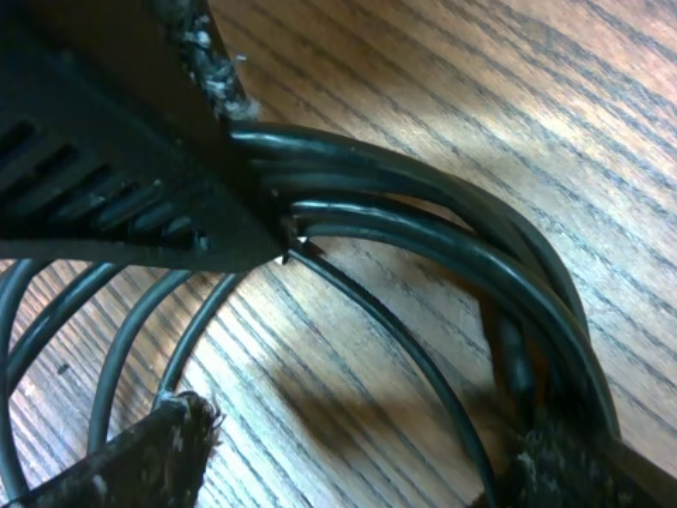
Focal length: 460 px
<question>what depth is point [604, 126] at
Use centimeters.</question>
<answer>10.4 cm.</answer>
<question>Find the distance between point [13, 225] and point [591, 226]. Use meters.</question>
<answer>0.111 m.</answer>
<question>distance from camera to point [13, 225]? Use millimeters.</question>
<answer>66 mm.</answer>
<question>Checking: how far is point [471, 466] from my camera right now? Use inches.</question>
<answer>4.2 in.</answer>
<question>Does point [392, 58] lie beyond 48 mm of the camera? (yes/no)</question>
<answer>Yes.</answer>
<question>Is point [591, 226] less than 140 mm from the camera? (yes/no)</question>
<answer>Yes.</answer>
